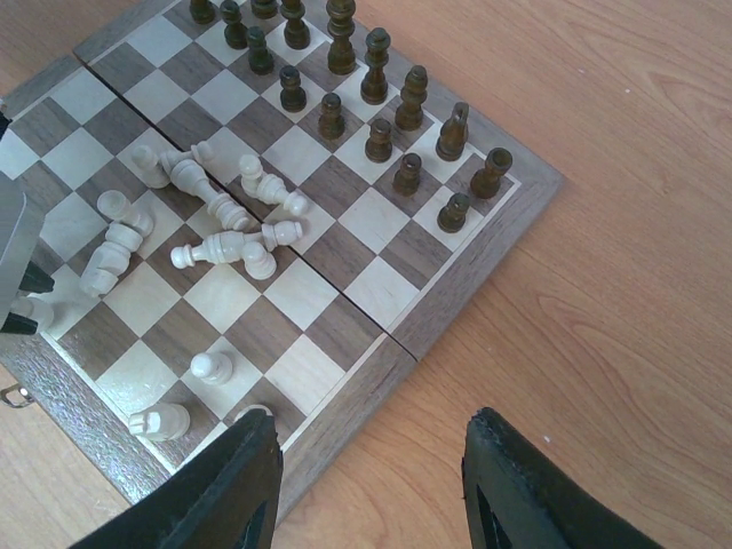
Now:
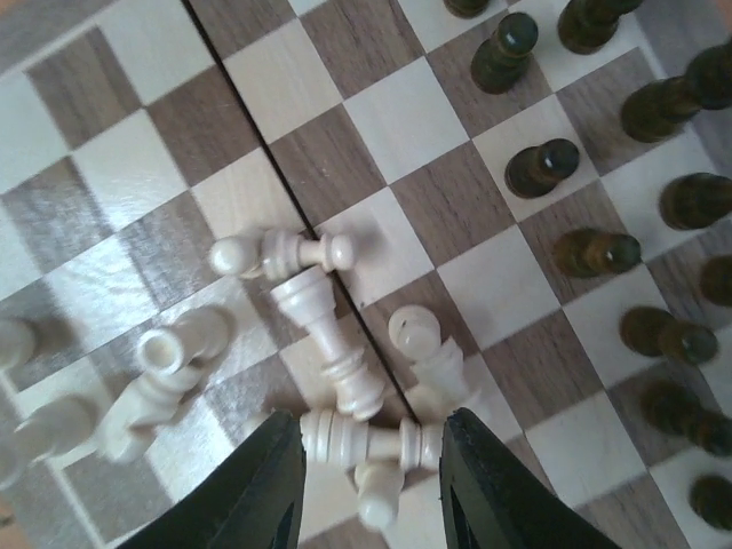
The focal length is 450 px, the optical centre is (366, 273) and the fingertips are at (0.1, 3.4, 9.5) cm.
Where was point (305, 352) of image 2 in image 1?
[201, 217]
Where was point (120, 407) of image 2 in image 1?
[93, 259]
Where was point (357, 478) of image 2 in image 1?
[246, 267]
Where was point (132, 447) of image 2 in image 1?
[104, 276]
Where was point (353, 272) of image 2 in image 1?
[215, 166]
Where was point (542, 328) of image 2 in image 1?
[327, 166]
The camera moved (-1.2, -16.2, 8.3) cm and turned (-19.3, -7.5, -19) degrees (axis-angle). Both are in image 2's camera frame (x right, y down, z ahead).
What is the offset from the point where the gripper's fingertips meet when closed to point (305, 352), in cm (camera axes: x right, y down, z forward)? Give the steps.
Match in image 1: (201, 217)
Lens distortion: small
Corrected for the turn = (201, 217) rotated by (19.3, 7.5, 19) degrees = (304, 10)
Disparity in y = 10 - 352 = -342 px
Pixels from centre = 10 - 273 = -263 px
Depth = (focal length * move down - pixels from centre * move ahead) / disparity = (450 * (-16.2) - (-263) * 8.3) / (-342) = (-7290 - (-2182.9)) / (-342) = -5107.1 / (-342) = 14.9 cm
Right of the camera = (x - centre x) * depth / focal length = (305 - 366) * 14.9 / 450 = -2.0 cm
Down from the camera = (y - centre y) * depth / focal length = (352 - 273) * 14.9 / 450 = 2.6 cm
Offset = (right, down, depth) - fingertips = (-2.0, 2.6, 14.9) - (0.1, 3.4, 9.5) = (-2.1, -0.8, 5.4) cm
Between the fingers? no
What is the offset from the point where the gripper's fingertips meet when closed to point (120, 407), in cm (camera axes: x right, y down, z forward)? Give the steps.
Match in image 1: (93, 259)
Lens distortion: small
Corrected for the turn = (93, 259) rotated by (19.3, 7.5, 19) degrees = (190, 24)
Disparity in y = 24 - 407 = -383 px
Pixels from centre = 24 - 273 = -249 px
Depth = (focal length * move down - pixels from centre * move ahead) / disparity = (450 * (-16.2) - (-249) * 8.3) / (-383) = (-7290 - (-2066.7)) / (-383) = -5223.3 / (-383) = 13.6 cm
Right of the camera = (x - centre x) * depth / focal length = (120 - 366) * 13.6 / 450 = -7.4 cm
Down from the camera = (y - centre y) * depth / focal length = (407 - 273) * 13.6 / 450 = 4.0 cm
Offset = (right, down, depth) - fingertips = (-7.4, 4.0, 13.6) - (0.1, 3.4, 9.5) = (-7.5, 0.6, 4.1) cm
Between the fingers? no
